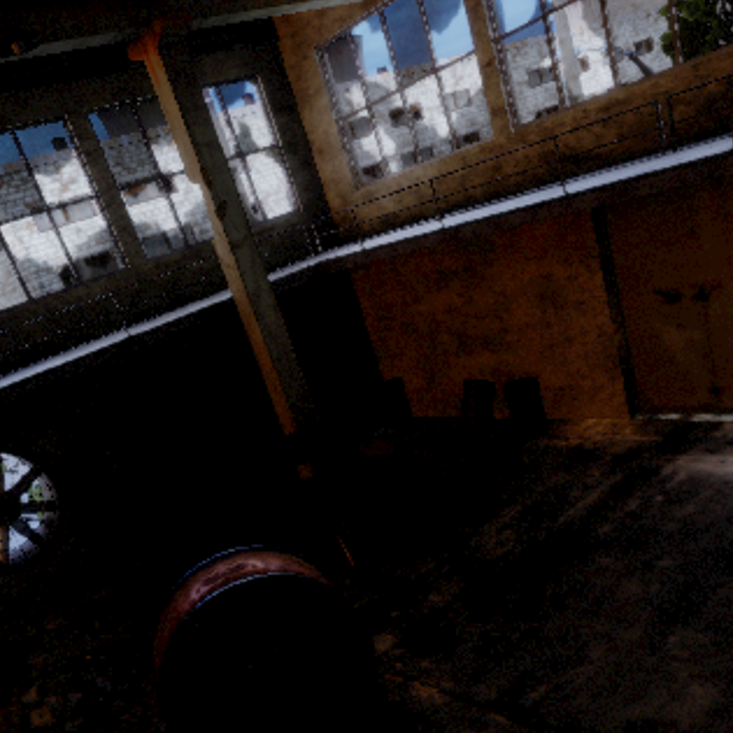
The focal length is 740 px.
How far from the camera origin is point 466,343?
15300 millimetres

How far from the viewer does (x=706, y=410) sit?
12253 mm

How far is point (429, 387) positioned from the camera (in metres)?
16.6

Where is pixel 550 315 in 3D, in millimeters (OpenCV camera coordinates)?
(3207, -787, 13554)

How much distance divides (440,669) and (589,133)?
8266 mm

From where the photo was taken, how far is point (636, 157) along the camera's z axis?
11.5 metres

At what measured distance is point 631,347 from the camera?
508 inches

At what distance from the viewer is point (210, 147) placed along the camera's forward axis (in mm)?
11817

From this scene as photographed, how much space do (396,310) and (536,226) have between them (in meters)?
4.14

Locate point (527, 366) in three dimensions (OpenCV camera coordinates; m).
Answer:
(3.00, 0.10, 14.34)

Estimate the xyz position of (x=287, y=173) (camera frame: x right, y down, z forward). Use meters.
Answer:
(-1.66, -3.81, 16.42)

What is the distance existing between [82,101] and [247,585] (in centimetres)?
1044

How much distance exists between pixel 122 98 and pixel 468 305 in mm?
7239

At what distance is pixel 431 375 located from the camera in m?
16.4

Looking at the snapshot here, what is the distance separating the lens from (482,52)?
12.9m

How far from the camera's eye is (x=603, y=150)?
11883 millimetres
